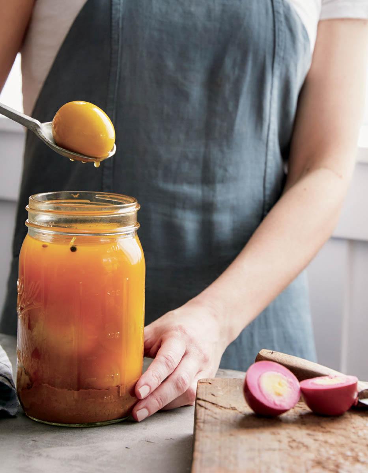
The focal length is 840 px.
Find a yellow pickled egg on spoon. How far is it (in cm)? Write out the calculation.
Pixel: (83, 129)
Edges: (55, 114), (113, 145)
Size in the image = √((113 − 55)² + (145 − 114)²) = 66 px
Physical size ≈ 5.1 cm
Distance = focal length × physical size ÷ size in the image = 840 × 5.1 ÷ 66 = 64.9 cm
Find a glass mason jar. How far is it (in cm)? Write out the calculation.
Pixel: (81, 307)
Edges: (77, 425), (84, 192)
Size in the image = √((84 − 77)² + (425 − 192)²) = 233 px
Physical size ≈ 17.5 cm
Distance = focal length × physical size ÷ size in the image = 840 × 17.5 ÷ 233 = 63.1 cm
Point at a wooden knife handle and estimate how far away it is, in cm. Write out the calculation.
Pixel: (297, 364)
Edges: (258, 353), (340, 374)
Size in the image = √((340 − 258)² + (374 − 353)²) = 85 px
Physical size ≈ 6.7 cm
Distance = focal length × physical size ÷ size in the image = 840 × 6.7 ÷ 85 = 66.2 cm
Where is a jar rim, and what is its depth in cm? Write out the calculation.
Pixel: (83, 212)
Edges: (26, 209), (136, 214)
Size in the image = √((136 − 26)² + (214 − 209)²) = 110 px
Physical size ≈ 8.4 cm
Distance = focal length × physical size ÷ size in the image = 840 × 8.4 ÷ 110 = 64.1 cm
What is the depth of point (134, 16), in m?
0.928
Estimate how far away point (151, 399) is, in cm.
65.7
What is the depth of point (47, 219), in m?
0.630
